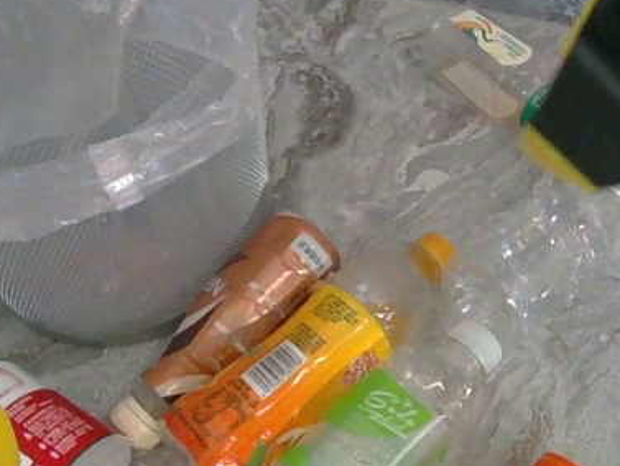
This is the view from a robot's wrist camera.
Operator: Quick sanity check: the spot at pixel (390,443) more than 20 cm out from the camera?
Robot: Yes.
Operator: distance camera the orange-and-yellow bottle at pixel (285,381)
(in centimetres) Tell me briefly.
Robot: The orange-and-yellow bottle at pixel (285,381) sits about 34.9 cm away.
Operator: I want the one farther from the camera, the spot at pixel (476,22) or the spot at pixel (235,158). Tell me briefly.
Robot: The spot at pixel (476,22), by depth.
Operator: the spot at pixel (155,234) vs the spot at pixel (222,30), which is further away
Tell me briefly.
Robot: It's the spot at pixel (155,234).
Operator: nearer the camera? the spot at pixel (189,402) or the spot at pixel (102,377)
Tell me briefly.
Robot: Closer: the spot at pixel (189,402)
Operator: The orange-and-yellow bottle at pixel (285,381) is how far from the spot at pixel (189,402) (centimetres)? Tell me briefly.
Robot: About 5.2 cm.
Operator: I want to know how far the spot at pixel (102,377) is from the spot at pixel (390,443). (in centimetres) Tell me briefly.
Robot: It comes to 20.1 cm.
